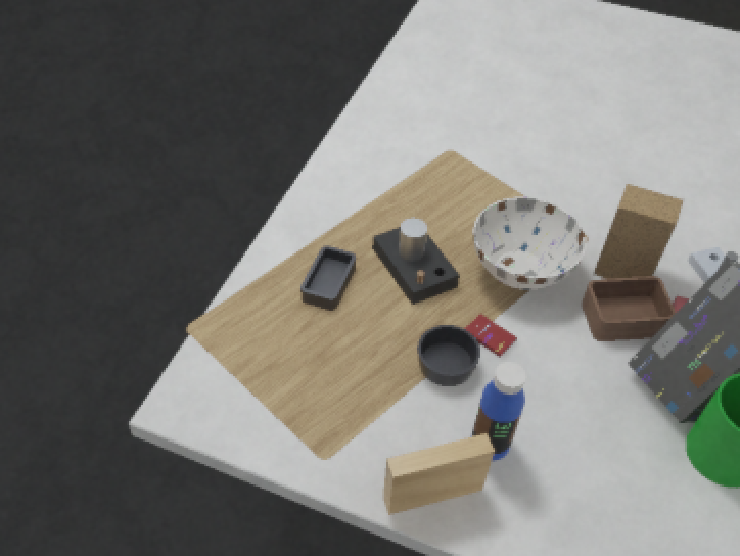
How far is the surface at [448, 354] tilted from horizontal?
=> ~1 deg
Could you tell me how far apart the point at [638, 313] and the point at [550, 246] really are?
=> ~14.0 cm
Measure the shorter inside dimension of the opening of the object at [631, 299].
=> ~6.1 cm
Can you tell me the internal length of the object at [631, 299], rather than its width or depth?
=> ~8.6 cm
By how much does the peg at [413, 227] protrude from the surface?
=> ~4.4 cm
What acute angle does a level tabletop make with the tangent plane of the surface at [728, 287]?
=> ~57 deg
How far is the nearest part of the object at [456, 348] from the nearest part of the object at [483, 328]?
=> ~1.7 cm
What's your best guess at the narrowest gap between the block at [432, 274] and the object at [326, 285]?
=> ~3.5 cm
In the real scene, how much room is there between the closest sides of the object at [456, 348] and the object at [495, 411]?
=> ~5.6 cm
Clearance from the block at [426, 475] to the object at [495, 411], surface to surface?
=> ~2.1 cm
